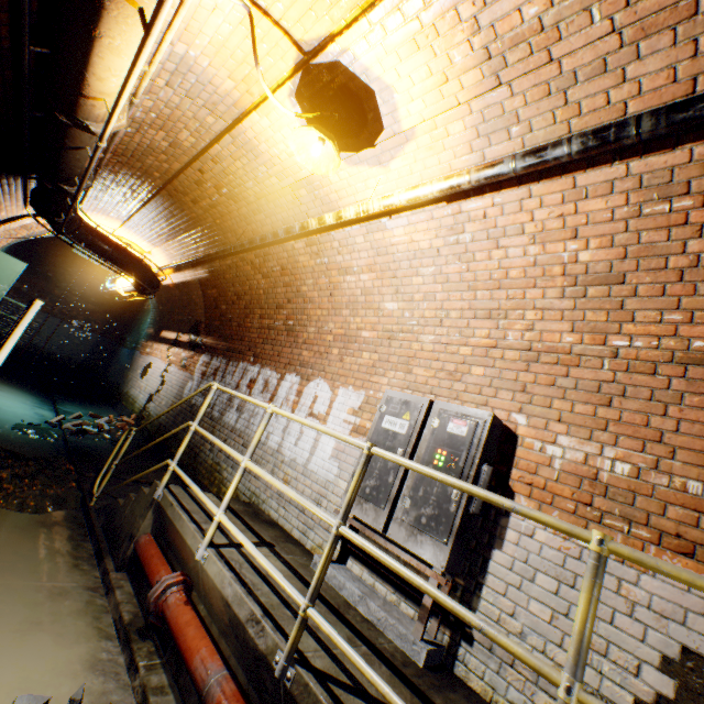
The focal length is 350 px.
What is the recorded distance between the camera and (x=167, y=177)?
555cm

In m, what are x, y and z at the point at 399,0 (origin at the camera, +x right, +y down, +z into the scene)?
(0.30, -2.18, 2.19)

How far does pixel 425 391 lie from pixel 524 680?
2.33 meters

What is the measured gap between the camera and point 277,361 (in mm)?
6070

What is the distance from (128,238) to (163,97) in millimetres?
6474

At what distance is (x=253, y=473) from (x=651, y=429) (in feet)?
15.3

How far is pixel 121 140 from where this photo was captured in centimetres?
461

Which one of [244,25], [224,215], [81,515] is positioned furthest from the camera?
[224,215]

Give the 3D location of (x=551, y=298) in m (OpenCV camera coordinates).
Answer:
(1.69, -0.45, 2.98)

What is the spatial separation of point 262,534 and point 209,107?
458 cm

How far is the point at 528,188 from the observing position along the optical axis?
2828 mm

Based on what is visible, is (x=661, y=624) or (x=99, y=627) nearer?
(x=661, y=624)

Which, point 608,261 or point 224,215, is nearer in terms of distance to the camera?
point 608,261

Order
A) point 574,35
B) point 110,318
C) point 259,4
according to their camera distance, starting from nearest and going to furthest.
point 574,35 < point 259,4 < point 110,318

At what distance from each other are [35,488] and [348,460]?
4259 mm

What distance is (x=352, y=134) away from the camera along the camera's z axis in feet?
10.7

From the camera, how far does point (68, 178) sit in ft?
12.9

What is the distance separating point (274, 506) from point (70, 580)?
2.09 meters

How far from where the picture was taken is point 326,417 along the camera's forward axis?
4723mm

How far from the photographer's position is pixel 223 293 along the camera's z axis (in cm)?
780

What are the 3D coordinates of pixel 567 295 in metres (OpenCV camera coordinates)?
(1.77, -0.47, 2.89)

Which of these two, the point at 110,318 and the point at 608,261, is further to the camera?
the point at 110,318

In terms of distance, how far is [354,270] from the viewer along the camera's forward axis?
4.63 m
